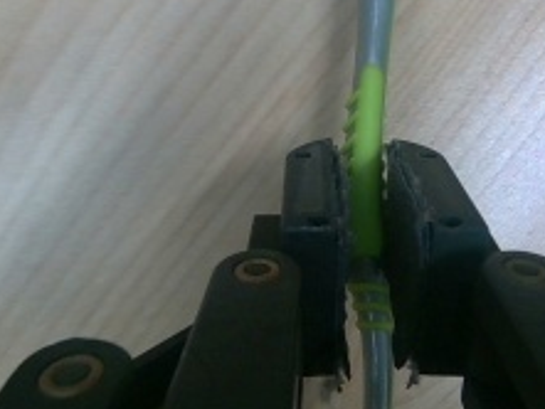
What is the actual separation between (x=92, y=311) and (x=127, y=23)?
0.224 ft

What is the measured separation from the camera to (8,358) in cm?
13.3

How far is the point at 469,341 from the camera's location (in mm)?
79

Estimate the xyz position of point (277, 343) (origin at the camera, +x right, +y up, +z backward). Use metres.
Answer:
(0.001, -0.016, -0.062)

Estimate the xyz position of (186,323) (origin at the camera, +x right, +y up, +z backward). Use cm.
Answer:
(-2.0, -2.8, -12.9)

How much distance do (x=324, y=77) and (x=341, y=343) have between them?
6.4cm

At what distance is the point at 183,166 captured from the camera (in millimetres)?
127

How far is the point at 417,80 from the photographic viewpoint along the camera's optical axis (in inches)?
4.78

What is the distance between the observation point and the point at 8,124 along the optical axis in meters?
0.129

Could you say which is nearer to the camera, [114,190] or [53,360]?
[53,360]

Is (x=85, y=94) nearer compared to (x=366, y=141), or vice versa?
(x=366, y=141)

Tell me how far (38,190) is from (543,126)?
12.0cm

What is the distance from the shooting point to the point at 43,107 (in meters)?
0.129

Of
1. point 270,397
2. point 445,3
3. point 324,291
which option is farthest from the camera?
point 445,3

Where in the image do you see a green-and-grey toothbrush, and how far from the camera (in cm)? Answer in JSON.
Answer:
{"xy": [378, 11], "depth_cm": 9.1}

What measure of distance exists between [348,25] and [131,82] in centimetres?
5.3

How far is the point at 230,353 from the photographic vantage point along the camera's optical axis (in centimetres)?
6.1

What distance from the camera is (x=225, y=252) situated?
0.127 meters
